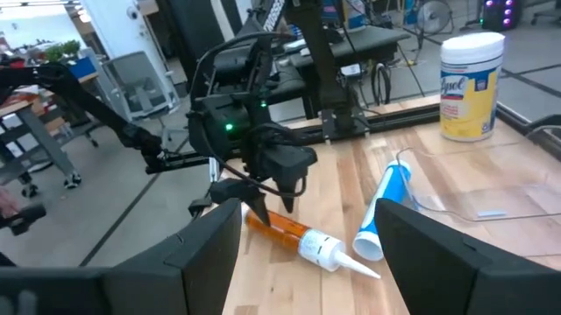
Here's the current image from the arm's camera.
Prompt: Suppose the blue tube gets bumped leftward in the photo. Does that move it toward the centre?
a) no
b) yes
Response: b

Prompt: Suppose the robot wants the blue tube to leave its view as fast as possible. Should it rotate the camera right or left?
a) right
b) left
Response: b

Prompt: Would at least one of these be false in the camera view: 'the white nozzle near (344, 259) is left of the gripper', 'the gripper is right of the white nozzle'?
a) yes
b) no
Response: a

